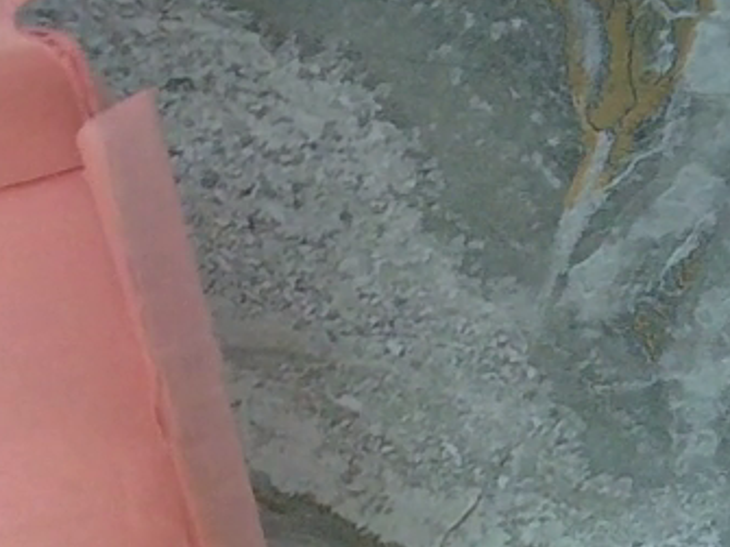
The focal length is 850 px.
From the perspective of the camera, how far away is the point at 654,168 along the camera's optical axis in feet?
0.39

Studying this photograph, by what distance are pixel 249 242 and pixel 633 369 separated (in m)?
0.05

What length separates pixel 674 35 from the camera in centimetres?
11.7

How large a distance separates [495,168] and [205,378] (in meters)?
0.06

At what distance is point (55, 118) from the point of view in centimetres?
10.0

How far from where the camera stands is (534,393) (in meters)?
0.12

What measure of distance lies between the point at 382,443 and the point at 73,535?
0.04 meters

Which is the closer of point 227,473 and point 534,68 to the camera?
point 227,473

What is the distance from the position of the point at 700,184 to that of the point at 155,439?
0.08 metres

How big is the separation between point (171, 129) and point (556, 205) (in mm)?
51

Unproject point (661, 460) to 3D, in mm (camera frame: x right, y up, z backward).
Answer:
(40, -26, -120)

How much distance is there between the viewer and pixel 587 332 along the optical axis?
0.384 ft

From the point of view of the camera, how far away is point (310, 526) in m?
0.11

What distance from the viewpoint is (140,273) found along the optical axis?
0.07 metres

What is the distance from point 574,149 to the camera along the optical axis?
0.378 feet

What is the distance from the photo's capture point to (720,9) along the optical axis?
117mm

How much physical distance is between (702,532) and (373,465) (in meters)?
0.05

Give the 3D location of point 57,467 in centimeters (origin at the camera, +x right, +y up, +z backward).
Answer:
(-3.8, -2.4, -10.1)

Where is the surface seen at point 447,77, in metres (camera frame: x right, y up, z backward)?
(0.010, 0.025, -0.112)

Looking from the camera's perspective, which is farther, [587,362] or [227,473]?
[587,362]

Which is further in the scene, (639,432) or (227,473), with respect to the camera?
(639,432)
